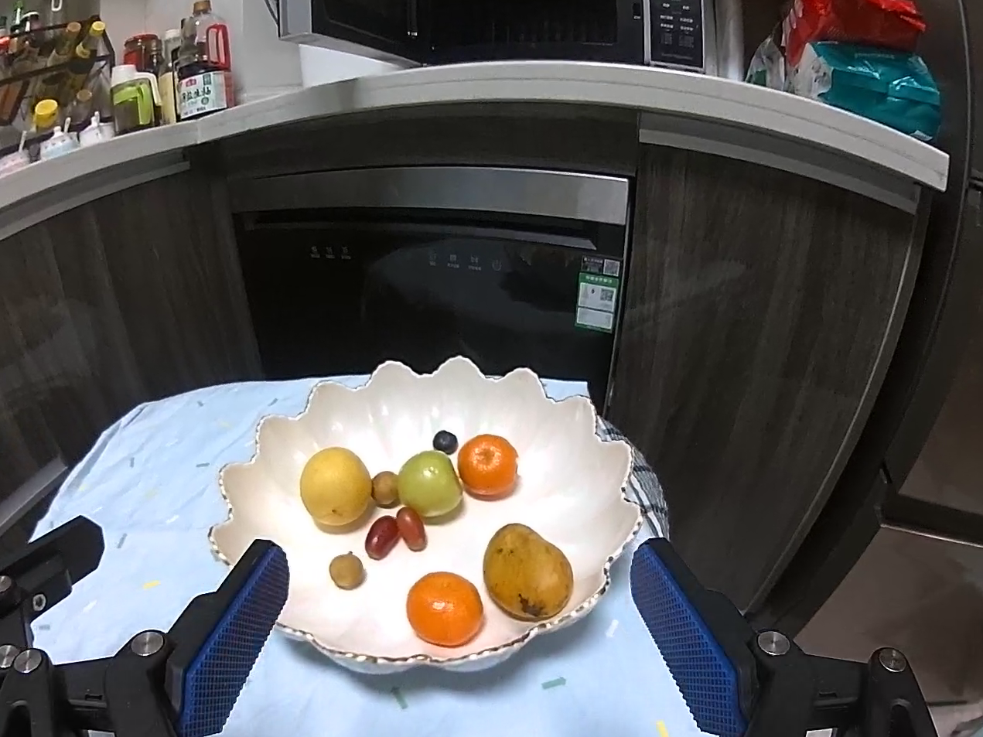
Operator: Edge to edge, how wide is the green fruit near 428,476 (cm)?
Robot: 4.4cm
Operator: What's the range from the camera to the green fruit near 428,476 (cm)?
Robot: 33.3cm
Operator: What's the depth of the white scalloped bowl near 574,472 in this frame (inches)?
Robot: 13.9in
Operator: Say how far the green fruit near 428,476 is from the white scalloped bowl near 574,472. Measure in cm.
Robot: 11.0cm
